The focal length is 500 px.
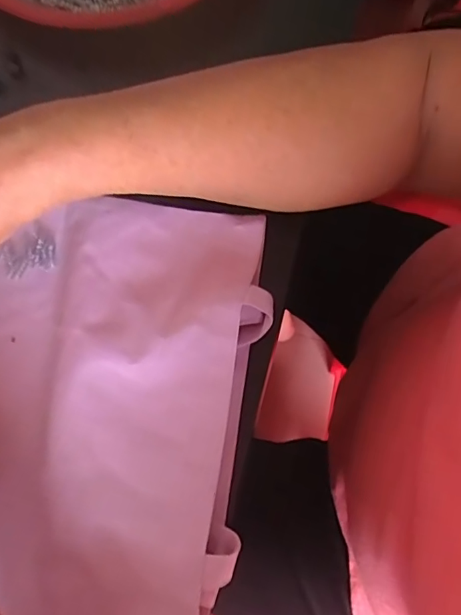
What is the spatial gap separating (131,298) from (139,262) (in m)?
0.03

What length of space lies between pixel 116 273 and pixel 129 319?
0.03 metres

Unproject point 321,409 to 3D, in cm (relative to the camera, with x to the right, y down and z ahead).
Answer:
(19.5, 20.9, 101.9)

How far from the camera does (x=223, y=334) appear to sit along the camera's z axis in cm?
28.1

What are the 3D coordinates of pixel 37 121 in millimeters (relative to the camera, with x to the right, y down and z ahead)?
(-84, -84, 234)

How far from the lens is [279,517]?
0.44 m

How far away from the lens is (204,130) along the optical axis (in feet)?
0.82

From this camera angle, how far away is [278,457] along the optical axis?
50.3cm

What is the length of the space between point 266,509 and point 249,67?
36.0cm

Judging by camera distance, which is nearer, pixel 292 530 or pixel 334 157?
pixel 334 157

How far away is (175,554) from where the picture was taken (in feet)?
0.85

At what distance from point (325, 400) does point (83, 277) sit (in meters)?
0.80

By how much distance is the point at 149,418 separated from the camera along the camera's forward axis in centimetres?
28.1

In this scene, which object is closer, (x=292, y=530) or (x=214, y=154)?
(x=214, y=154)

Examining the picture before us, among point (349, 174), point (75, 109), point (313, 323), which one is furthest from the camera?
point (313, 323)

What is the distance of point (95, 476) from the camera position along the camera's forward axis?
0.28 metres

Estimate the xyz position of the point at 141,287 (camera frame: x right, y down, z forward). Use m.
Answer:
(-0.050, -0.013, 0.305)

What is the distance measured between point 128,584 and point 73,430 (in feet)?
0.27

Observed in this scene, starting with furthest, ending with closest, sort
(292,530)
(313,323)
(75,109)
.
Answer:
(313,323)
(292,530)
(75,109)

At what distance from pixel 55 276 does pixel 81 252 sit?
24 mm

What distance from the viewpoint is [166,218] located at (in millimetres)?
317

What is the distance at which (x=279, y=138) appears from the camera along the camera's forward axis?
255 mm
